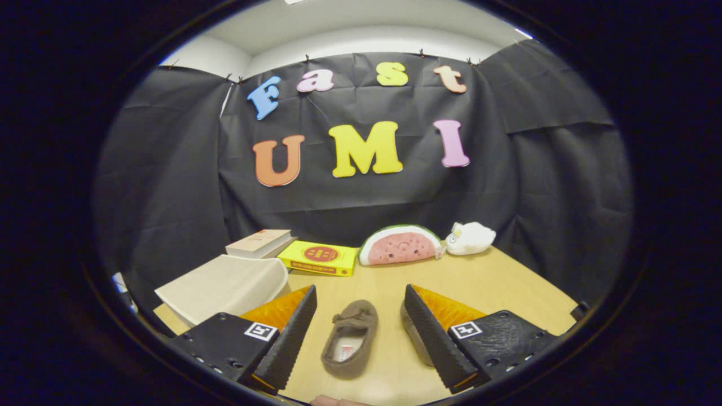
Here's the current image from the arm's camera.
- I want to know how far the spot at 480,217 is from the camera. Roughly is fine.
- Approx. 878 mm.
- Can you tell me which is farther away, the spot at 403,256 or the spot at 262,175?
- The spot at 262,175.
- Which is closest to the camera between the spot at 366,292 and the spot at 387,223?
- The spot at 366,292.
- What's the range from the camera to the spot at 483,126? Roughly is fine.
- Approx. 821 mm.
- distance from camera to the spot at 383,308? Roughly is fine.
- Approx. 359 mm.
